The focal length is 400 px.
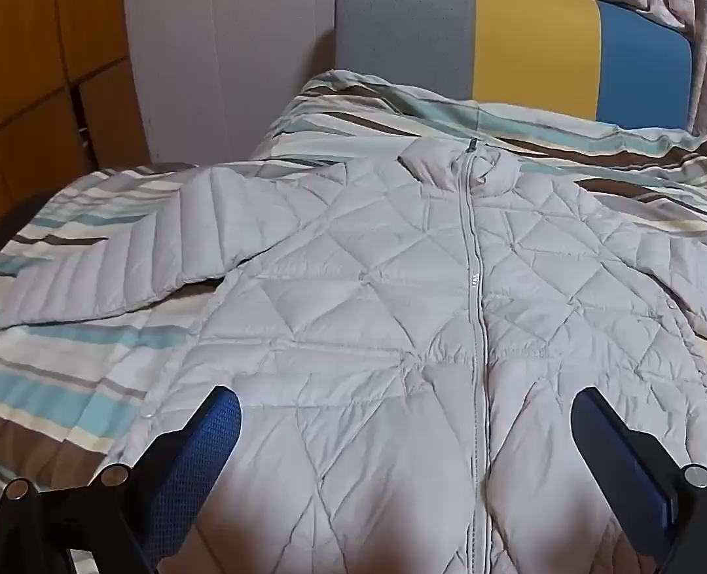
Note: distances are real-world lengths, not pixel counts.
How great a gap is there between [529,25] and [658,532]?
118.0cm

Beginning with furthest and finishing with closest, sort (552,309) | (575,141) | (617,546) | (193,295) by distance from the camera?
(575,141), (193,295), (552,309), (617,546)

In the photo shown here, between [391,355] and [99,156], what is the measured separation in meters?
1.479

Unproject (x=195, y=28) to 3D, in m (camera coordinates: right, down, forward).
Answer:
(-0.635, -0.962, 1.229)

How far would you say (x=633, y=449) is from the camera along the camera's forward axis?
0.221 ft

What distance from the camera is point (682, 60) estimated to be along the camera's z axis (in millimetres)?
813

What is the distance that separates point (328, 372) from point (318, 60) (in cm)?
130.4

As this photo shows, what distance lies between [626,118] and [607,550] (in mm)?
1200

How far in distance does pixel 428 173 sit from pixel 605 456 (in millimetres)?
486

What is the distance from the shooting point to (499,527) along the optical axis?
204mm

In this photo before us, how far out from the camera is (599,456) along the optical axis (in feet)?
0.265

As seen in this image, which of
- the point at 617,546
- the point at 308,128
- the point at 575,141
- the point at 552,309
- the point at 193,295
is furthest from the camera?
the point at 575,141

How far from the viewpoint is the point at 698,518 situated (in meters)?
0.043

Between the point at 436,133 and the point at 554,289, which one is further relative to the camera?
the point at 436,133

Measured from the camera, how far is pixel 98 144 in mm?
1245

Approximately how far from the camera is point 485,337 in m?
0.329

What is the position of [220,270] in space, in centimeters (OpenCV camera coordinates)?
(-13.5, -1.6, 39.6)

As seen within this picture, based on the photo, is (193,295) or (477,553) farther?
(193,295)

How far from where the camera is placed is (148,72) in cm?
135.8

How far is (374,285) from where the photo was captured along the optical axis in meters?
0.375

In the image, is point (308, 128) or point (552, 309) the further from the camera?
point (308, 128)

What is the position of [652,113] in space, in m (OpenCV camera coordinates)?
(0.901, -0.542, 0.910)

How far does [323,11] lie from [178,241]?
115.2cm
